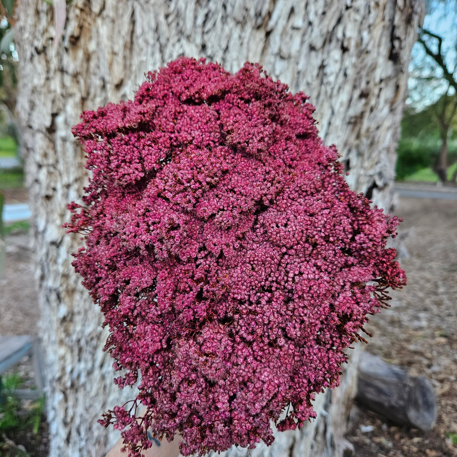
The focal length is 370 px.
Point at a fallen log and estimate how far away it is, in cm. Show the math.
Pixel: (395, 394)
Opposite edges: (359, 369), (436, 419)
Size in the image = √((436 - 359)² + (419 - 369)²) = 92 px
Physical size ≈ 48.0 cm
Distance from the camera = focal length · physical size / size in the image = 370 · 48.0 / 92 = 193.0 cm
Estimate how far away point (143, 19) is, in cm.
138.6
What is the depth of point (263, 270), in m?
0.933
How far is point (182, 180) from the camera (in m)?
0.936
